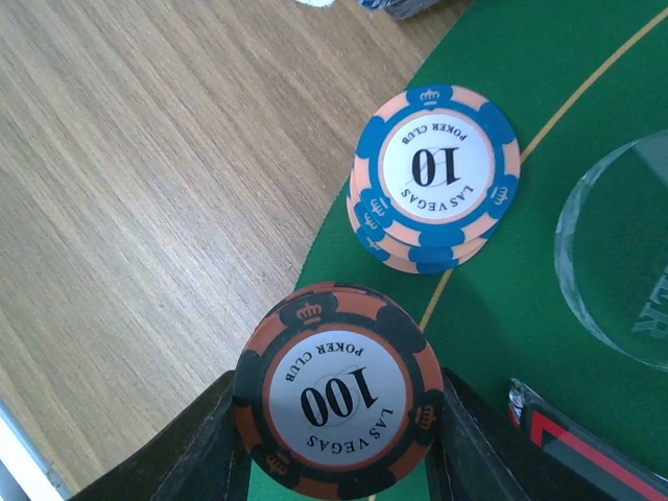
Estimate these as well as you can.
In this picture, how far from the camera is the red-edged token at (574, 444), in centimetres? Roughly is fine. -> 10
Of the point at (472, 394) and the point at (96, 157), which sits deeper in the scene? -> point at (96, 157)
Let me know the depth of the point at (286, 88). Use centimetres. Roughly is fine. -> 11
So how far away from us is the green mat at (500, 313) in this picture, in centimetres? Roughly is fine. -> 11
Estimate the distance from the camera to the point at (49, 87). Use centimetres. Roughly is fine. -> 12
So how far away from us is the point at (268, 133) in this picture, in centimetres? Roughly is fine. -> 12
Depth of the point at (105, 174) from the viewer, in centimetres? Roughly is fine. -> 12
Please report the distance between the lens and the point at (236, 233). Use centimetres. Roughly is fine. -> 12
